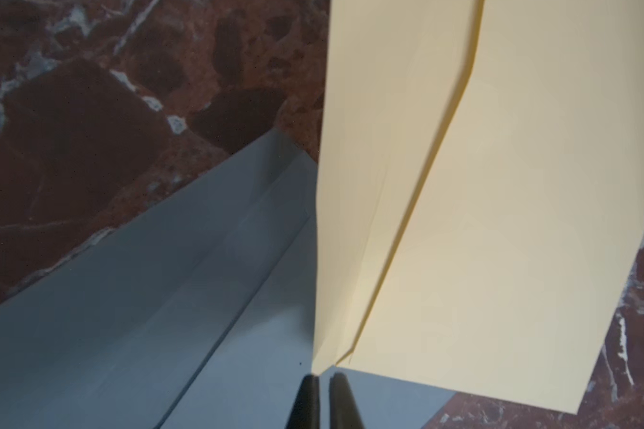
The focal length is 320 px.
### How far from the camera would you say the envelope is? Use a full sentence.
The camera depth at the envelope is 4.4 inches.

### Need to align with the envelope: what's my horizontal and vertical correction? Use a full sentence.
The end effector points straight at the envelope after shifting 2.7 inches to the right and 3.4 inches up.

